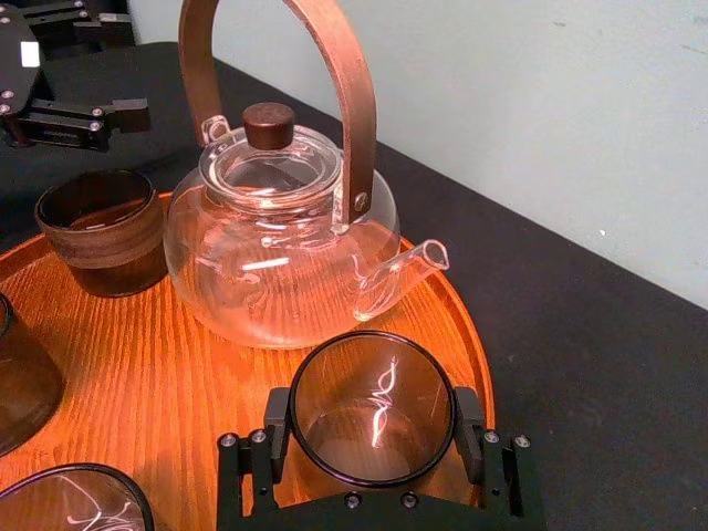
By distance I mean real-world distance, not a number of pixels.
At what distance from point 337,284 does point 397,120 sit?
277 millimetres

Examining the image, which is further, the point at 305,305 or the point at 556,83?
the point at 556,83

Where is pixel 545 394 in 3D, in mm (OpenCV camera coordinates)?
(108, 70, 247)

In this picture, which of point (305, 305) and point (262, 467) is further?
point (305, 305)

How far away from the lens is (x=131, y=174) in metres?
0.30

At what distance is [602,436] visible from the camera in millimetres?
229

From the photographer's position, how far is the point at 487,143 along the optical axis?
380 millimetres

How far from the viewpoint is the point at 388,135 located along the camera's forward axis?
46.9 centimetres

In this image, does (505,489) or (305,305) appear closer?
(505,489)

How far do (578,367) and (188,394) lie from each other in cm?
22.7

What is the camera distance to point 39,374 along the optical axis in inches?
8.55

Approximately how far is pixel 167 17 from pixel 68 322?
0.68 meters

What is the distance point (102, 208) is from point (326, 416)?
22.6cm

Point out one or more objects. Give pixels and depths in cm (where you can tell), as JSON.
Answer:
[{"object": "glass", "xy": [372, 387]}, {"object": "teapot", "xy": [277, 243], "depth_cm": 22.1}, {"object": "tray", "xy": [187, 376], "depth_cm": 24.7}]

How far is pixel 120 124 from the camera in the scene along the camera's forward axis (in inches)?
10.01

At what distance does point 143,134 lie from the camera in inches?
18.58

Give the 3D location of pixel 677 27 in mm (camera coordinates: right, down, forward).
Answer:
(185, -142, 250)

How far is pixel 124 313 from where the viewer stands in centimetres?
28.0
